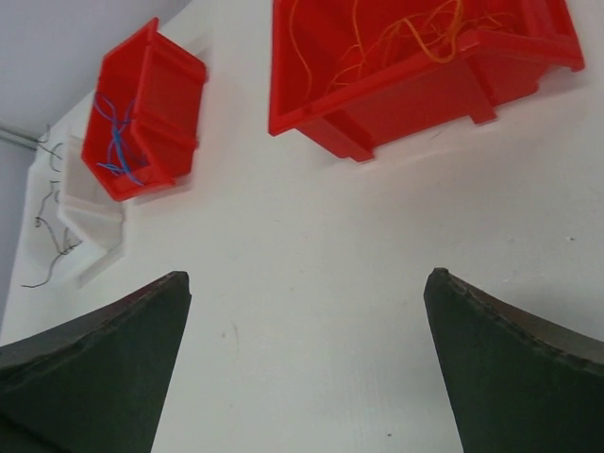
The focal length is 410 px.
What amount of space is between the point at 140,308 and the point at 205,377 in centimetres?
28.8

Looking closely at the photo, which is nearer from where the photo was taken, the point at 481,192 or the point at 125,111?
the point at 481,192

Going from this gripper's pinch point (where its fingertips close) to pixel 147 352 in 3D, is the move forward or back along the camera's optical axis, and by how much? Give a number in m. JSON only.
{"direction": "back", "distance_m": 0.037}

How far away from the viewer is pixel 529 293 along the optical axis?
0.22 m

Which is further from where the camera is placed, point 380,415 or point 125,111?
point 125,111

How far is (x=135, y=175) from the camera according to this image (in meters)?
0.46

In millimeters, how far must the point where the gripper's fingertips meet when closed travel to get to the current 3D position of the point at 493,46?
149

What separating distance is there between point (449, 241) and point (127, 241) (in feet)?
1.34

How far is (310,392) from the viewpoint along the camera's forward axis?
0.30m

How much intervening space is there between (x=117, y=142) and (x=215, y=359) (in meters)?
0.27

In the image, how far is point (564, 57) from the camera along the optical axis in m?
0.21

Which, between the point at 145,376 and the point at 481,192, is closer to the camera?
the point at 145,376

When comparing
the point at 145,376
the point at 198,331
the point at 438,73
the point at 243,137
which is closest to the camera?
the point at 145,376

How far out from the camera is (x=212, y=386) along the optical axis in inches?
14.16

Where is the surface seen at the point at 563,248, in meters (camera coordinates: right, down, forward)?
(0.143, 0.012, 0.219)

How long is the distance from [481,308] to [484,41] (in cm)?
15.1

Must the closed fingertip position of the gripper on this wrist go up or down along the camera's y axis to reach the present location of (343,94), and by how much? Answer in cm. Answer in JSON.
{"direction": "up", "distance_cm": 9.6}

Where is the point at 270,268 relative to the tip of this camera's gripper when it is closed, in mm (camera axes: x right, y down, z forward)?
(-28, 18, 204)

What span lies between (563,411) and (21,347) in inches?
4.01

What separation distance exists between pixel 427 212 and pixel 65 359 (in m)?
0.24

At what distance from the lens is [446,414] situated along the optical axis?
0.24 m

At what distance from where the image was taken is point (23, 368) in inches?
2.58

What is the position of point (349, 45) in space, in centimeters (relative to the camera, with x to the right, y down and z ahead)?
(3.9, -15.0, 33.6)

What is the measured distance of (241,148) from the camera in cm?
42.2

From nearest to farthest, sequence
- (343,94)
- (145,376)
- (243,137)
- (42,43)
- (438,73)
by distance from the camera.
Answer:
(145,376)
(438,73)
(343,94)
(243,137)
(42,43)

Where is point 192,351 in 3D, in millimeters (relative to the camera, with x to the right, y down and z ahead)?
(-105, 119, 388)

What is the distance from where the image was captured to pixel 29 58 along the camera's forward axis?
2.274 ft
